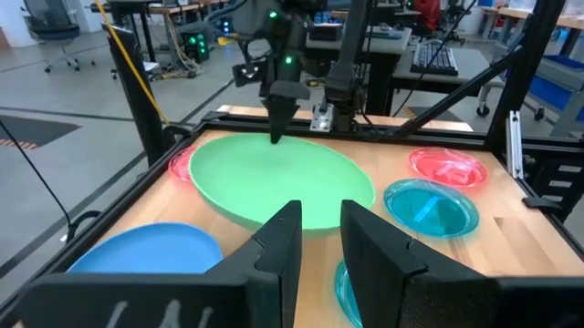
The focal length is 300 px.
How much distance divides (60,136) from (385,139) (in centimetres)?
314.6

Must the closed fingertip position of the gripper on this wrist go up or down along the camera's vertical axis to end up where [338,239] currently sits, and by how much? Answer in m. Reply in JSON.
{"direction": "down", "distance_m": 0.094}

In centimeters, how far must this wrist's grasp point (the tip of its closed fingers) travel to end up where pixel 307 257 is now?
34.3

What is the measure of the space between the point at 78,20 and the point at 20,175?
418.8 cm

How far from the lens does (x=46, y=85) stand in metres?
4.047

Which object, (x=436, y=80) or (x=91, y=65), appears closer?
(x=436, y=80)

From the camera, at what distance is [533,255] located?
1.433 ft

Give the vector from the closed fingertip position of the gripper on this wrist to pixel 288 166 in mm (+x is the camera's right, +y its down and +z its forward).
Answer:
(-20, -21, 378)

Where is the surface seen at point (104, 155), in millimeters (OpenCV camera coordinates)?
(-1591, -101, 2458)

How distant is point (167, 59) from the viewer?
486.6cm

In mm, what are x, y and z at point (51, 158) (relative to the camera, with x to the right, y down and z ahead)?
(-1993, -77, 2400)

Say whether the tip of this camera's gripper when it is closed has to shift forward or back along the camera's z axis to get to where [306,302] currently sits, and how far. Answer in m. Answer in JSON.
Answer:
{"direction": "forward", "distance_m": 0.262}

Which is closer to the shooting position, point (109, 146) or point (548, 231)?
point (548, 231)

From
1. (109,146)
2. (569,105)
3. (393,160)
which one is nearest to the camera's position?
(393,160)

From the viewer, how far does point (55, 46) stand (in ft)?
17.827

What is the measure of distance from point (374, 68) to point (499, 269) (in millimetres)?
819

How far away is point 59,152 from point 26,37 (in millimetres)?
4165

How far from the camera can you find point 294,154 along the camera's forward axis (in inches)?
19.87

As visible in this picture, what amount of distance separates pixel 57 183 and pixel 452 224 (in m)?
2.538

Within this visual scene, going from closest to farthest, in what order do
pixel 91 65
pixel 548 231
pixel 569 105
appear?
pixel 548 231, pixel 569 105, pixel 91 65

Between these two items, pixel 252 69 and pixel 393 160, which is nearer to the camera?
pixel 252 69

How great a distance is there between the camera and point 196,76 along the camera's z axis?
4.500 metres

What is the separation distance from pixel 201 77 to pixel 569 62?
13.665 feet

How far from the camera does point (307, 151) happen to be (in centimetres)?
50.8

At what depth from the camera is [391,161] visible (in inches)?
26.37

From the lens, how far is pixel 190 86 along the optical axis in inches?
161.71

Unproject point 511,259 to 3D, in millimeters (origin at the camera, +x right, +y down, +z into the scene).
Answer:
(320, 135, 431)
